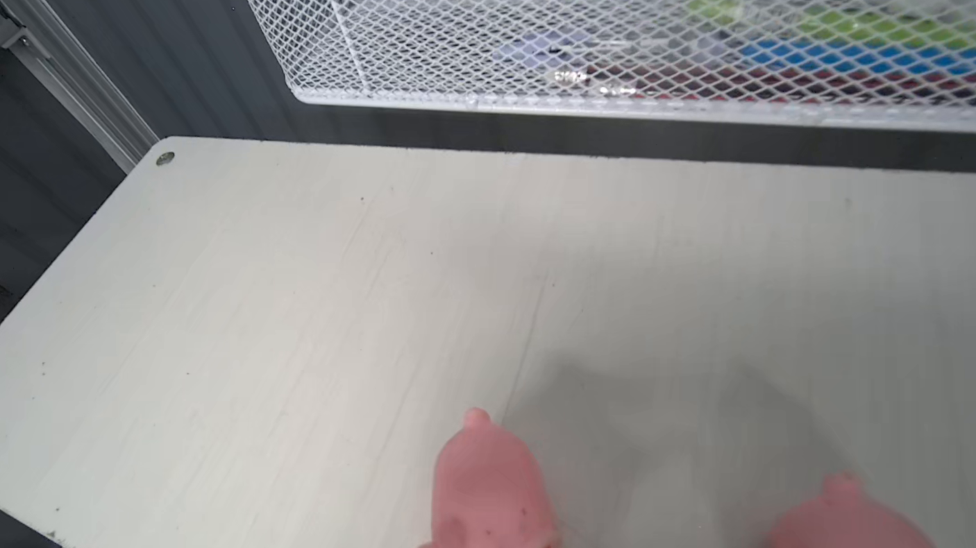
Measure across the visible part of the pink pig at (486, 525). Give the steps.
Physical span: about 3.1 cm
Endpoints: (431, 513), (559, 541)
Span in pixels = sqrt((559 - 431)^2 + (541 - 513)^2) = 131 px
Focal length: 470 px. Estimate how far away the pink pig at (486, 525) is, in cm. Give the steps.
Depth = focal length * physical span / span in pixels = 470 * 3.1 / 131 = 11.1 cm
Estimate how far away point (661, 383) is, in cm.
14.1
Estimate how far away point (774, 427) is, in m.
0.127
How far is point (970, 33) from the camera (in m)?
0.165
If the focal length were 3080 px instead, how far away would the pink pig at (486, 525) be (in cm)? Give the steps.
Depth = focal length * physical span / span in pixels = 3080 * 3.1 / 131 = 72.9 cm
